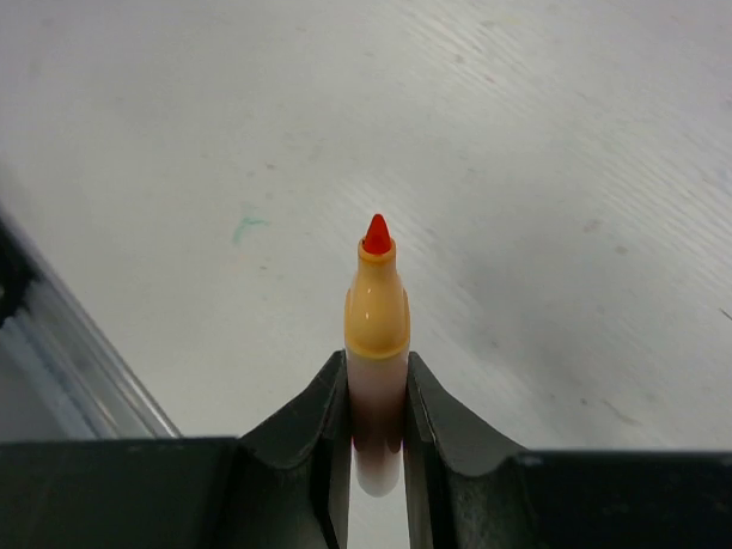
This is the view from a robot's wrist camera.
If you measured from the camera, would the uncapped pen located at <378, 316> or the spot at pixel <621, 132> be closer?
The uncapped pen located at <378, 316>

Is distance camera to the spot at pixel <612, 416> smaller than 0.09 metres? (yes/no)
No

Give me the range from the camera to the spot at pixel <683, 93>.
Around 0.177 metres

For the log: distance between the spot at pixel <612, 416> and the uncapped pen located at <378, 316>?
Around 0.160 metres

